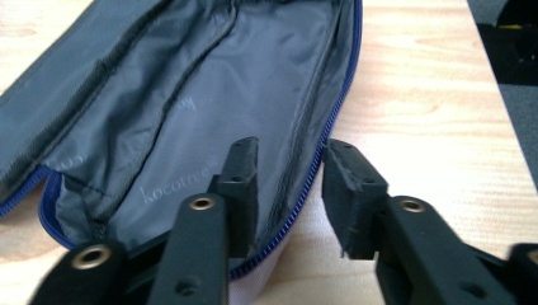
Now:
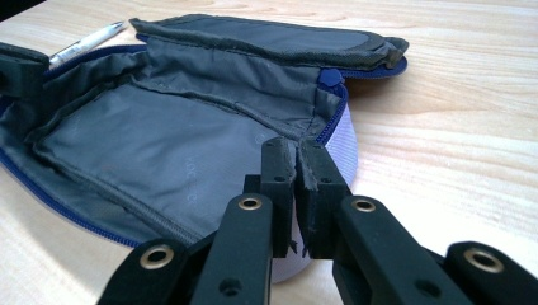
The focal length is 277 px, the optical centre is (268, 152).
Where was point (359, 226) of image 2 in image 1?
on the gripper
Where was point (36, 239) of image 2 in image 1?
out of view
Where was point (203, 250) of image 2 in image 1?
on the gripper
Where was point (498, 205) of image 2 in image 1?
out of view
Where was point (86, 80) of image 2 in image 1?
out of view
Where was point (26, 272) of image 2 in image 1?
out of view
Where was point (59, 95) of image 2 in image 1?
out of view
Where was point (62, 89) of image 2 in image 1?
out of view
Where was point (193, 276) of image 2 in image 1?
on the gripper
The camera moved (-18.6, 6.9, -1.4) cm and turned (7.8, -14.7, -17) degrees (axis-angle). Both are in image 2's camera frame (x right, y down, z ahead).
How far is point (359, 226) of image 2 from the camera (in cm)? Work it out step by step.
In image 1: it moves with the camera, so can't triangulate
Estimated depth ≈ 6.4 cm
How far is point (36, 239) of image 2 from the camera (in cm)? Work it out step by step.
In image 1: out of view, so can't triangulate
Estimated depth ≈ 15.3 cm
